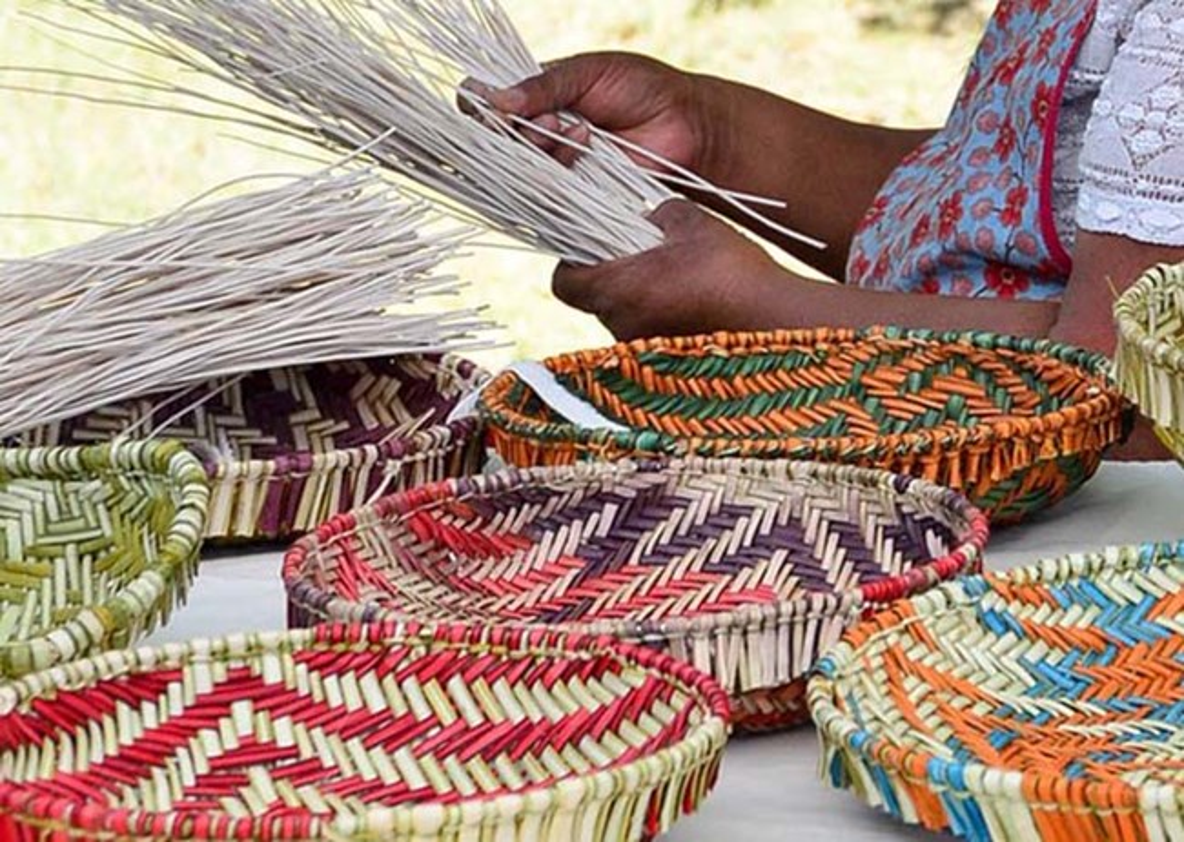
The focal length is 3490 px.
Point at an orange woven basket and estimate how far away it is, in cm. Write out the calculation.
Location: (835, 405)
Endpoints: (485, 394), (1124, 416)
Apparent span = √((1124 - 485)² + (416 - 394)²) = 639 px
Physical span ≈ 31.9 cm
Depth = focal length × physical span / apparent span = 3490 × 31.9 / 639 = 174.2 cm
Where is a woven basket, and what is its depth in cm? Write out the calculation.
Location: (651, 560)
Endpoints: (285, 560), (979, 560)
Apparent span = 979 - 285 = 694 px
Physical span ≈ 30.6 cm
Depth = focal length × physical span / apparent span = 3490 × 30.6 / 694 = 153.9 cm
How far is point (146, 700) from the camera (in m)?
1.306
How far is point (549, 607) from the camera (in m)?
1.542
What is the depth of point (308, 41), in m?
1.777
